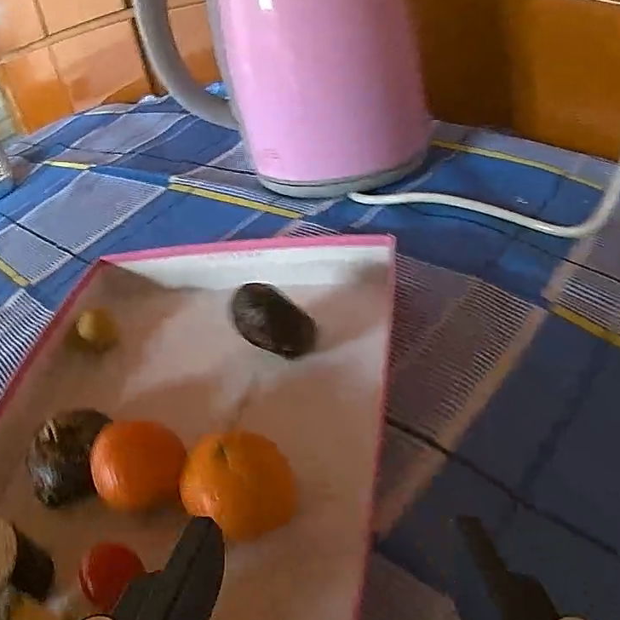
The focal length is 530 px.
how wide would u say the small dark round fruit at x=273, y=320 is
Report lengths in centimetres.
2.9
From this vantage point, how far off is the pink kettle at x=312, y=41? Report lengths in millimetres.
285
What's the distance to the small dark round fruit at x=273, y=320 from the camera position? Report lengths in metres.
0.246
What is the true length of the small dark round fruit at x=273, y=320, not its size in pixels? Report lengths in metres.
0.048
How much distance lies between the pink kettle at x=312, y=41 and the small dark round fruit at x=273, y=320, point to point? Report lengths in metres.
0.197
